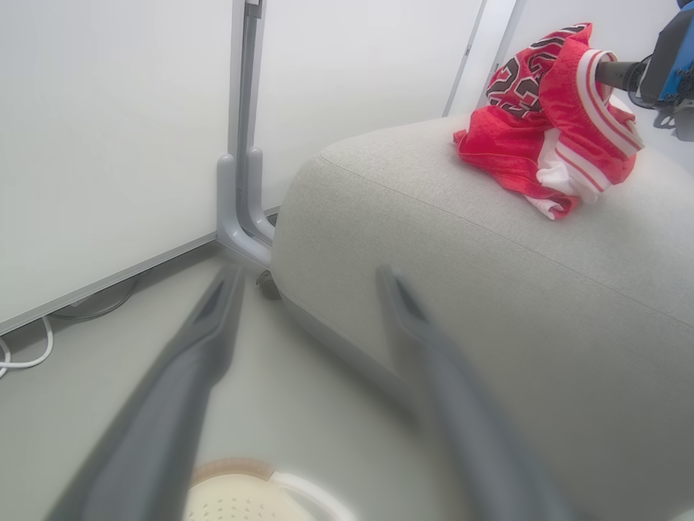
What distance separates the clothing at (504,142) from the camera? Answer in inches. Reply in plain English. About 16.3 inches.
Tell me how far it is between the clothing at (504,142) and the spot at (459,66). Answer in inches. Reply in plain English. Best guess: 46.0 inches.
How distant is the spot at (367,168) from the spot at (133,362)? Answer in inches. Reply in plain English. Roughly 18.0 inches in a straight line.
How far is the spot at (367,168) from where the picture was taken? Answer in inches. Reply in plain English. I'd estimate 17.3 inches.
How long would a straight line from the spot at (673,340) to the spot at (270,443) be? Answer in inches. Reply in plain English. I'd say 17.7 inches.
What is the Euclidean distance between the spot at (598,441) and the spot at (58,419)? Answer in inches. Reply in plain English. My estimate is 24.3 inches.
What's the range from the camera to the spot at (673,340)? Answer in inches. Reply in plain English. Estimated at 11.7 inches.
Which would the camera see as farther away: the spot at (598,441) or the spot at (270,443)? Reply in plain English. My answer is the spot at (270,443).
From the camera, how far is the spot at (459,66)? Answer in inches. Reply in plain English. Estimated at 54.0 inches.
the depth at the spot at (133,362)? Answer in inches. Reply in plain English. Depth: 20.7 inches.
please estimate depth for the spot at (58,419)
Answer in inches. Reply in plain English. Looks like 17.1 inches.
